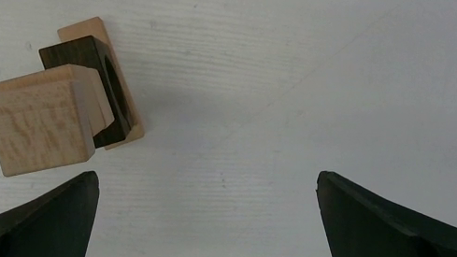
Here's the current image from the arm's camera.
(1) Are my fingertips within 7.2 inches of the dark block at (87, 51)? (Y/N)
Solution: Y.
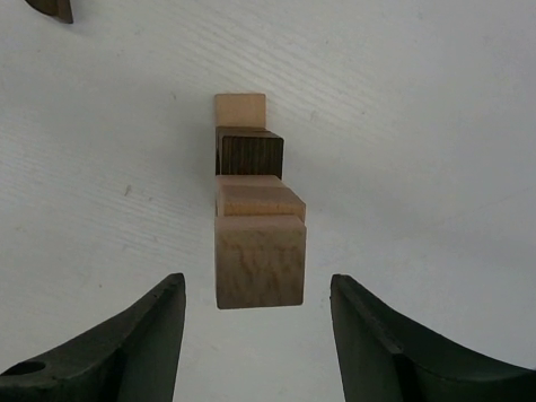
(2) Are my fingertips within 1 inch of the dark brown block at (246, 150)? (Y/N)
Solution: N.
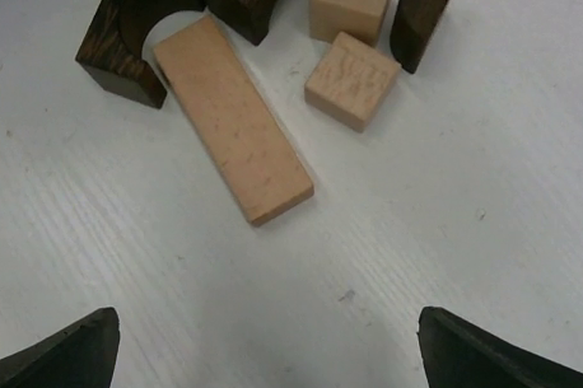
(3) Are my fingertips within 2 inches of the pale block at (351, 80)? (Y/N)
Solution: N.
